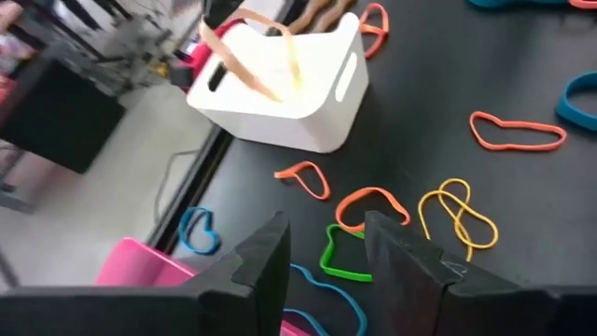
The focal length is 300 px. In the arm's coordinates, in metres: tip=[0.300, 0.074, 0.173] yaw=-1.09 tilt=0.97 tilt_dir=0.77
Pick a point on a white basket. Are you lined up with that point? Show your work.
White basket: at (290, 89)
Going straight down, the gripper lands at: (398, 300)
Offset right in the picture ≈ -0.096 m
Offset up in the picture ≈ 0.274 m
Picture right, in the arm's axes = (cos(yaw), sin(yaw)) = (cos(-1.09), sin(-1.09)) = (0.462, -0.887)
Picture up, in the arm's axes = (-sin(yaw), cos(yaw)) = (0.887, 0.462)
Move = offset right × picture right + offset up × picture up = -0.096 × (0.462, -0.887) + 0.274 × (0.887, 0.462) = (0.199, 0.212) m
New position = tip + move = (0.300, 0.074) + (0.199, 0.212) = (0.499, 0.286) m
Length of the move = √(0.199² + 0.212²) = 0.291 m
Lined up (within 0.02 m)? 0.291 ≥ 0.02, so no
